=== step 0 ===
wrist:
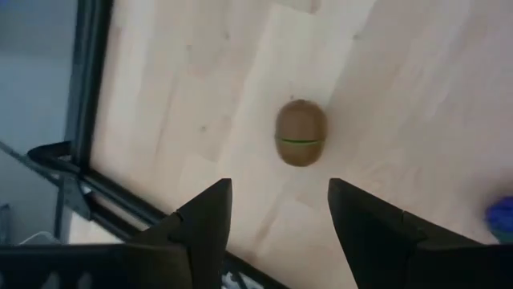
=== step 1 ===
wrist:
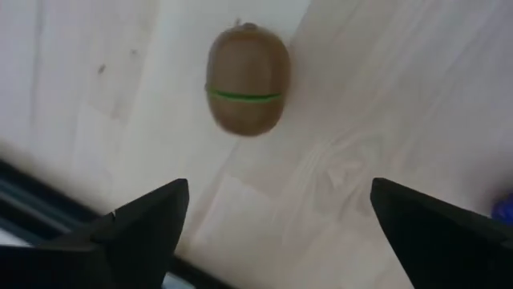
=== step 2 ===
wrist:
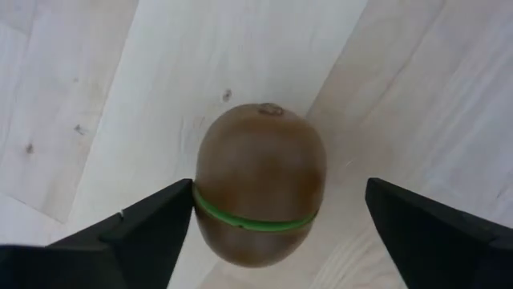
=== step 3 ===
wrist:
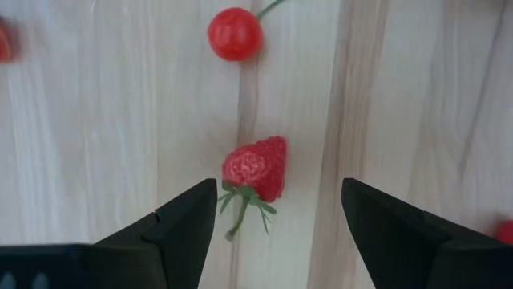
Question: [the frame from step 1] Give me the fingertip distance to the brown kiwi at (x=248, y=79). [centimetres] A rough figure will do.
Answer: 6

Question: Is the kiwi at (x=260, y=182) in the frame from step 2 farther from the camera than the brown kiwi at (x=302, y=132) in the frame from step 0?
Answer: no

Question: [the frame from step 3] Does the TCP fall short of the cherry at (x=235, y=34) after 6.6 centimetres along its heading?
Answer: no

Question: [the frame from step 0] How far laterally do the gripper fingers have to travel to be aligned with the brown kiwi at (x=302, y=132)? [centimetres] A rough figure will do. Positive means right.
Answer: +3

